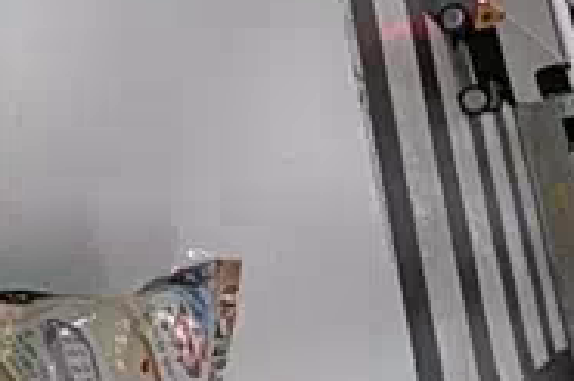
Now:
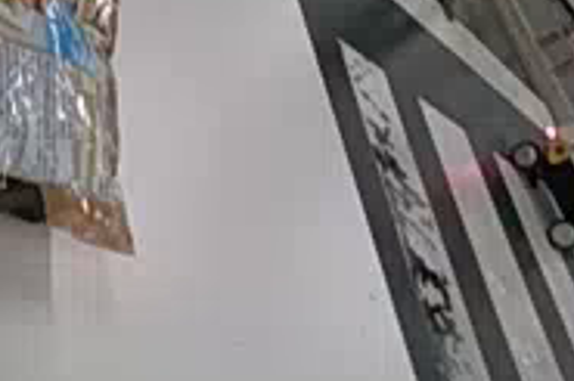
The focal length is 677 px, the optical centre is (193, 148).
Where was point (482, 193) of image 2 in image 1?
[409, 56]
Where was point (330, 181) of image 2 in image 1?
[376, 285]
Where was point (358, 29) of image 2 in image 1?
out of view
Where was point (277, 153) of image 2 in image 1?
[336, 281]
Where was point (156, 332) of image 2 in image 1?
out of view
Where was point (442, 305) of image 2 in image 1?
hidden
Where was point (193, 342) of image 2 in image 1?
out of view
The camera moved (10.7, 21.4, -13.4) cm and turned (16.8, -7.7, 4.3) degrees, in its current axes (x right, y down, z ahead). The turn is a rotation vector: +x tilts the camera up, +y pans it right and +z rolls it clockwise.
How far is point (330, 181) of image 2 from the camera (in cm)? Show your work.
Match in image 1: (376, 285)
Lens distortion: small
With the camera's turn undone = (376, 285) rotated by (-16.8, 7.7, -4.3) degrees = (526, 504)
Disparity in y = 504 - 181 = 323 px
Pixels from centre = 504 - 148 = 356 px
Depth = (focal length × move down - pixels from centre × move ahead) / disparity = (677 × 21.4 - 356 × (-13.4)) / 323 = (14487.8 - (-4770.4)) / 323 = 19258.2 / 323 = 59.6 cm
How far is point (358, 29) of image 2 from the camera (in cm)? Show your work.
Match in image 1: out of view, so can't triangulate
Depth ≈ 334.6 cm
